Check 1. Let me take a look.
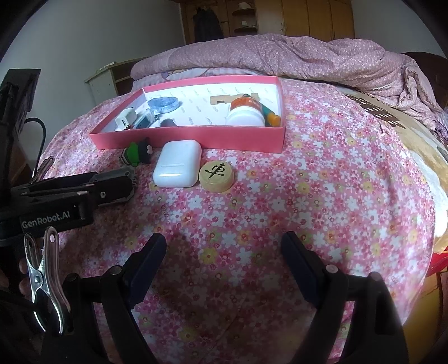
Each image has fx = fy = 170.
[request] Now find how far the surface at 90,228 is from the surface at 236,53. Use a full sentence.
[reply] Measured in 3D, the distance from the surface at 236,53 to the surface at 90,228 is 803 millimeters.
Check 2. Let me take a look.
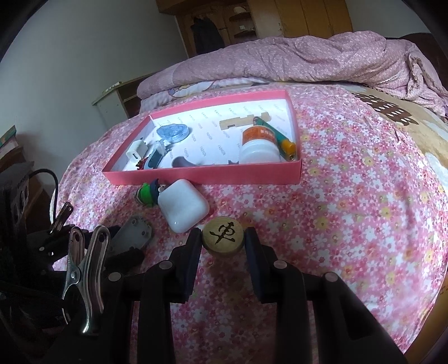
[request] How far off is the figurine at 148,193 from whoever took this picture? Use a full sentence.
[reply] From the viewpoint of this photo, the figurine at 148,193 is 189 millimeters away.
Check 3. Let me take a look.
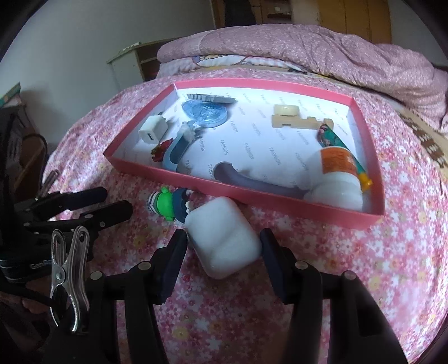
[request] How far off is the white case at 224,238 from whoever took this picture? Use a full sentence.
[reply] The range from the camera to the white case at 224,238 is 108 millimeters.
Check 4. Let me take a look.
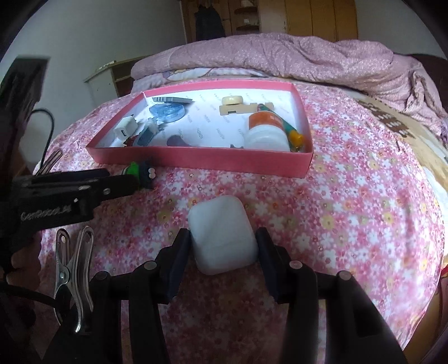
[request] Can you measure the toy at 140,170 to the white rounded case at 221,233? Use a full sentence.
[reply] The toy at 140,170 and the white rounded case at 221,233 sit about 108 millimeters from each other.
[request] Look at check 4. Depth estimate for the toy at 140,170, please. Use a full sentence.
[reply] From the look of it, the toy at 140,170 is 160 millimeters from the camera.
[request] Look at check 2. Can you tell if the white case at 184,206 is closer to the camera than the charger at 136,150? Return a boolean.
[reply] true
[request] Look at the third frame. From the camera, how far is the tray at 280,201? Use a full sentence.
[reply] The photo places the tray at 280,201 at a depth of 112 millimeters.
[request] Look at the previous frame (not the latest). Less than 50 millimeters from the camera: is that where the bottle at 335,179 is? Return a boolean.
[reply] false
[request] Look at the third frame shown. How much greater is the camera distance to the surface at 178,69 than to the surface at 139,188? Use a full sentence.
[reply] With the surface at 139,188 set to zero depth, the surface at 178,69 sits at 505 millimeters.
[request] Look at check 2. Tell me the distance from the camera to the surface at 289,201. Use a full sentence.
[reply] Relative to the camera, the surface at 289,201 sits at a depth of 152 millimeters.
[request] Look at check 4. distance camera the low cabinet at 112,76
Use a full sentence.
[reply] From where the picture was taken, the low cabinet at 112,76 is about 963 millimeters away.
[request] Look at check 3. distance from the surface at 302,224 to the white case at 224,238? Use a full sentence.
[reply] The estimated distance from the white case at 224,238 to the surface at 302,224 is 63 millimeters.
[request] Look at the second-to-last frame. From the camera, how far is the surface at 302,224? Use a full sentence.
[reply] The surface at 302,224 has a depth from the camera of 123 millimeters.
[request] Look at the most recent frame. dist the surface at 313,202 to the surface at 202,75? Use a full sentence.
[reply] From the surface at 313,202 to the surface at 202,75 it is 769 millimeters.
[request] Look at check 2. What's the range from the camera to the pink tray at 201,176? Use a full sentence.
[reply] The z-distance from the camera to the pink tray at 201,176 is 179 millimeters.
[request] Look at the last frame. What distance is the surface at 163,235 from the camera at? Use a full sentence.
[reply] The photo places the surface at 163,235 at a depth of 134 millimeters.
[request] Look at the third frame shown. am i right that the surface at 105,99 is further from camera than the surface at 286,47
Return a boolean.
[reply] true
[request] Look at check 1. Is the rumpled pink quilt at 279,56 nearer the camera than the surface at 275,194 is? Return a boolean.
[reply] false
